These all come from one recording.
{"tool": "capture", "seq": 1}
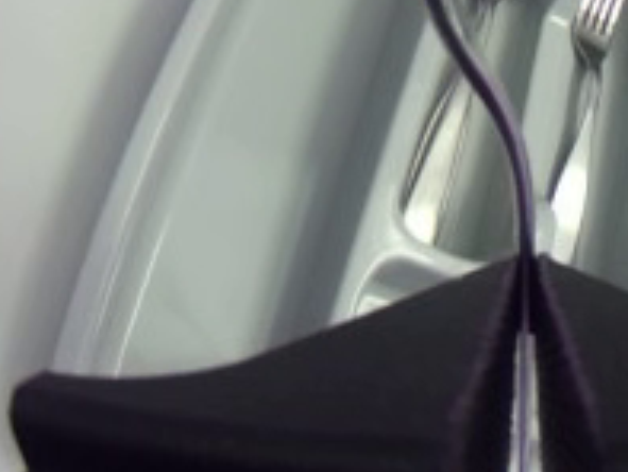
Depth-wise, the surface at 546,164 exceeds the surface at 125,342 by 48 millimetres.
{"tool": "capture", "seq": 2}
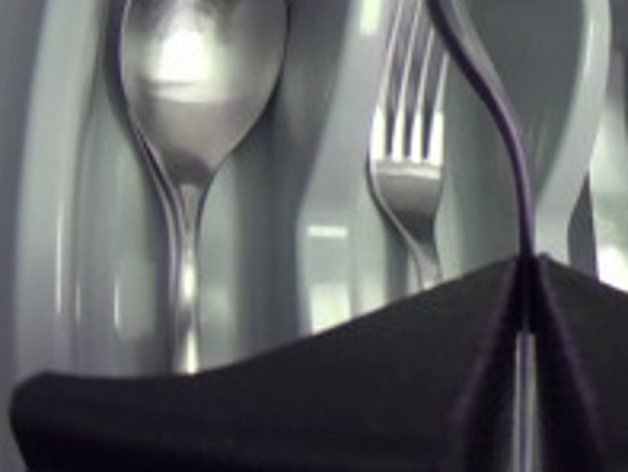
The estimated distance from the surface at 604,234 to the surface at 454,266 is 57 millimetres.
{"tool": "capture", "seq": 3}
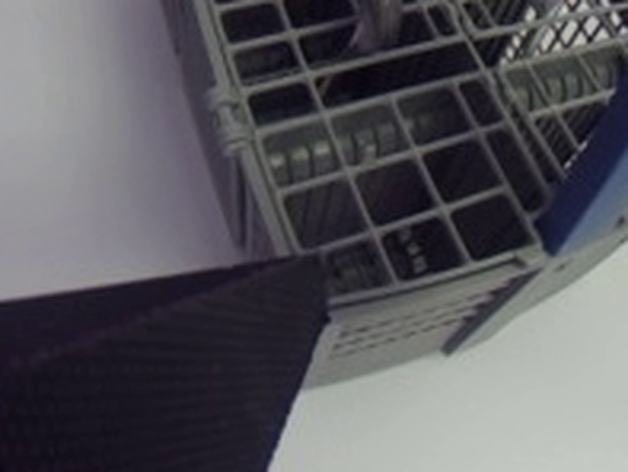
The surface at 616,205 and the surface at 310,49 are 98 millimetres apart.
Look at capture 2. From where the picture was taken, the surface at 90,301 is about 173 millimetres away.
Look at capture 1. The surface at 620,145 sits 330 millimetres from the camera.
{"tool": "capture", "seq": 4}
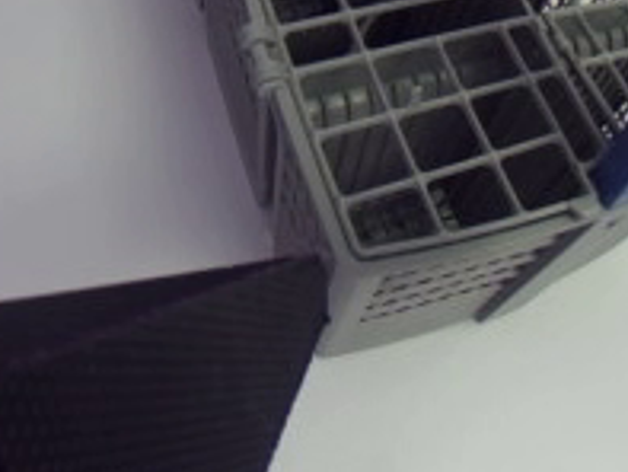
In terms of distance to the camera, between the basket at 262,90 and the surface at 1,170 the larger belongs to the surface at 1,170.
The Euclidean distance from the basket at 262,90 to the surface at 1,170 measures 163 millimetres.
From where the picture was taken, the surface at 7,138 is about 288 millimetres away.
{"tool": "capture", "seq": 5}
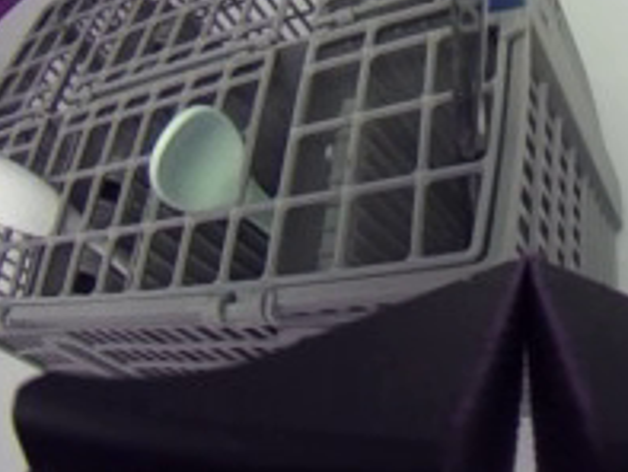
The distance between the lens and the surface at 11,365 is 401 millimetres.
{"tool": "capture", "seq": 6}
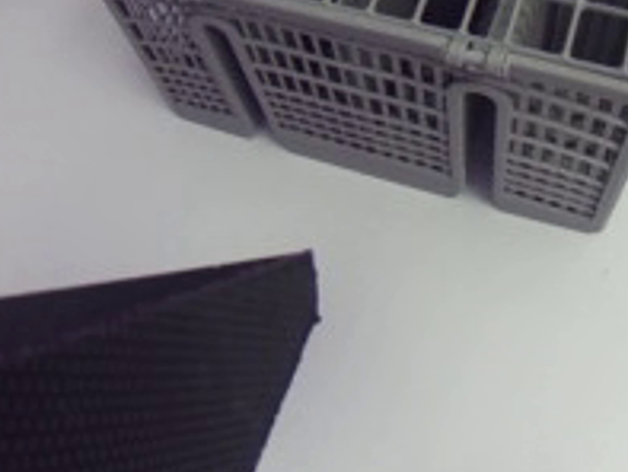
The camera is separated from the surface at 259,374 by 95 millimetres.
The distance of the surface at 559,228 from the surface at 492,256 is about 31 millimetres.
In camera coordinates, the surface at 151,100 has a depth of 360 millimetres.
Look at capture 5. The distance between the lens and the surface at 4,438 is 377 millimetres.
